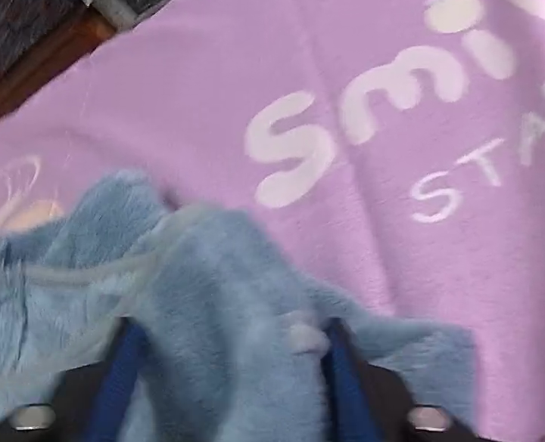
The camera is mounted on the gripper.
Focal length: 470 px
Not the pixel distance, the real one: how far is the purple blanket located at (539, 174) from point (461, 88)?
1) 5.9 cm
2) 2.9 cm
1
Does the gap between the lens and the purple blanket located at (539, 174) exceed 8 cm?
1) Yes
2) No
1
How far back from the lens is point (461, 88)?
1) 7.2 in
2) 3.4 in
1
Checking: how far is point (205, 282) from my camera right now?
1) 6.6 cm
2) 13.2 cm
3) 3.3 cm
2
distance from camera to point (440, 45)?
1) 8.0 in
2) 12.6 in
1
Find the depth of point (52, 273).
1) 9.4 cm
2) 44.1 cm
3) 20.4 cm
3
